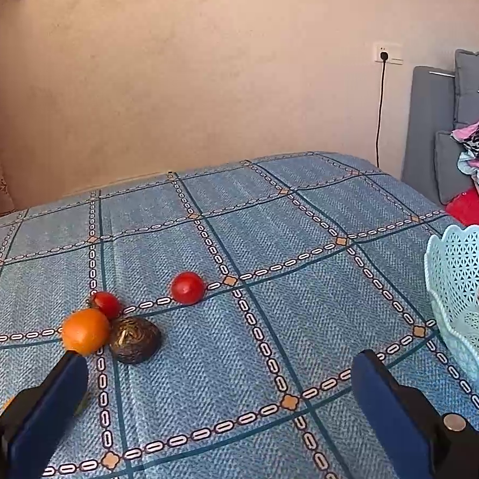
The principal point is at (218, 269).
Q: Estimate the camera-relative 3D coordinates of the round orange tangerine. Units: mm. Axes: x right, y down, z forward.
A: (-101, 52, 236)
